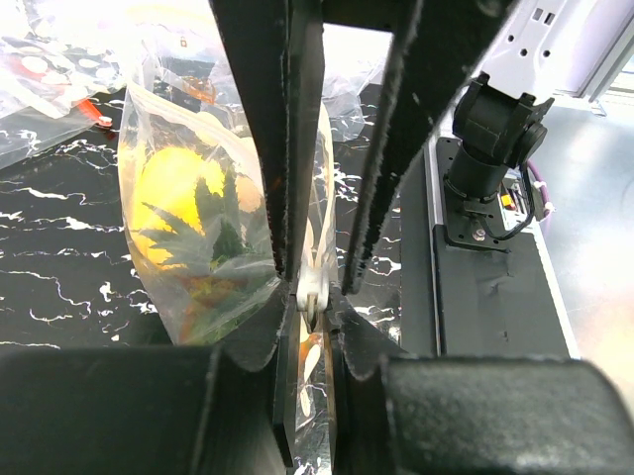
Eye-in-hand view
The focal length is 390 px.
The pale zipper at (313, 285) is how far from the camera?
About 11.6 centimeters.
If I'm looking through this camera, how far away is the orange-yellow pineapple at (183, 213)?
About 17.1 centimeters.
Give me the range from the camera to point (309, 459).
About 29.4 centimeters.
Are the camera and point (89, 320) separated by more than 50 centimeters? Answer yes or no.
No.
